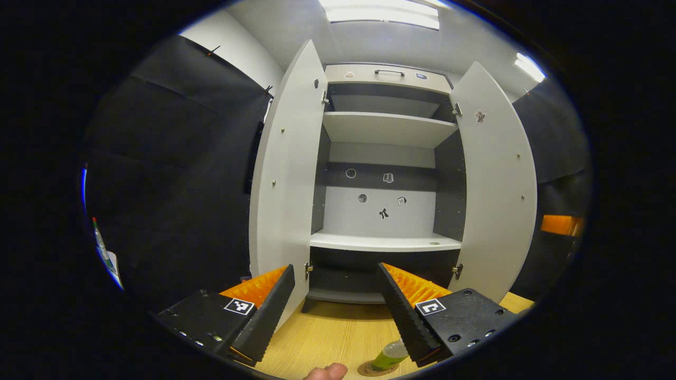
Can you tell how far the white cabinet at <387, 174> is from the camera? ~66.9 cm
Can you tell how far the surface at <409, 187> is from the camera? ~65.7 cm
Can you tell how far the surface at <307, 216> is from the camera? ~38.8 cm
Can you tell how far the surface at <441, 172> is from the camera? ~58.2 cm
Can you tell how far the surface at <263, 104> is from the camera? ~98.6 cm
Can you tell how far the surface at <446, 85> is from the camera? ~41.2 cm
